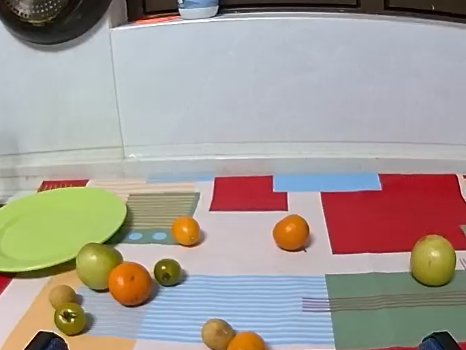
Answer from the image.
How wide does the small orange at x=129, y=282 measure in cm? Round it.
Somewhere near 4 cm.
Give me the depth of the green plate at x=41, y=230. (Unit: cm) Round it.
52 cm or so.
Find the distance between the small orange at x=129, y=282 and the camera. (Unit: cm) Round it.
Estimated at 37 cm.
